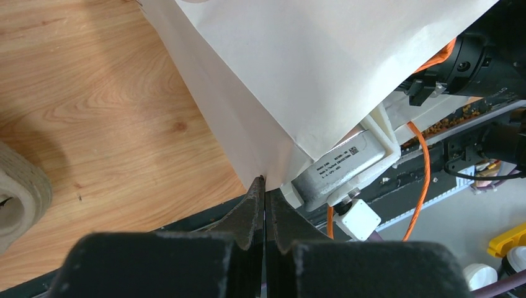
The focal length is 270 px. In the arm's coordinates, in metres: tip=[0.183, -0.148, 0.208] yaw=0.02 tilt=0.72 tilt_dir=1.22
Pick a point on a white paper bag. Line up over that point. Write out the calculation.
White paper bag: pixel (291, 64)
Where the gripper would land: (217, 130)
Gap right in the image ≈ -0.001 m
Gap up in the image ≈ 0.060 m
Image right, in the arm's axes = (cos(yaw), sin(yaw)) = (cos(0.02), sin(0.02)) = (1.000, 0.020)
Image up, in the arm's axes = (-sin(yaw), cos(yaw)) = (-0.020, 1.000)
Move = gap right * image right + gap up * image up = -0.001 * (1.000, 0.020) + 0.060 * (-0.020, 1.000) = (-0.002, 0.060) m
Target = tip + move = (0.183, -0.148) + (-0.002, 0.060) = (0.181, -0.088) m
Distance to move = sqrt((-0.002)^2 + 0.060^2) = 0.060 m
Lined up before the move (within 0.02 m)? 0.060 >= 0.02, so no
